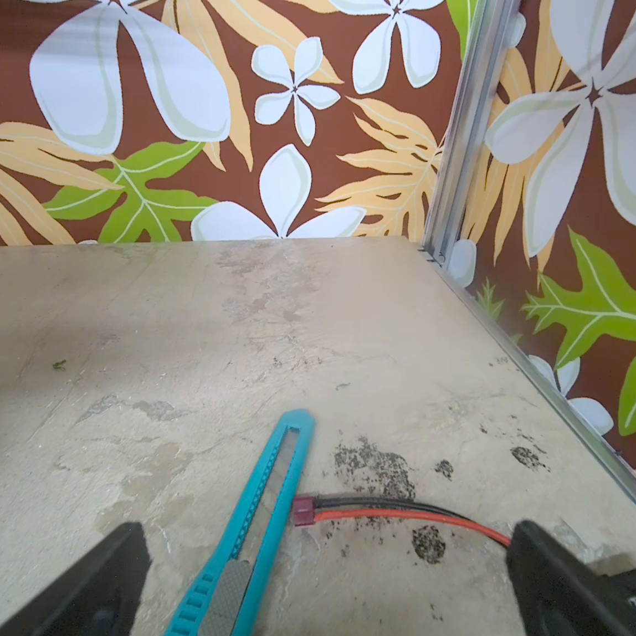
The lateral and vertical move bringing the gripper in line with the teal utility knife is 48 millimetres to the left and 83 millimetres down.
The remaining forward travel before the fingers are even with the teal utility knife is 25 millimetres.
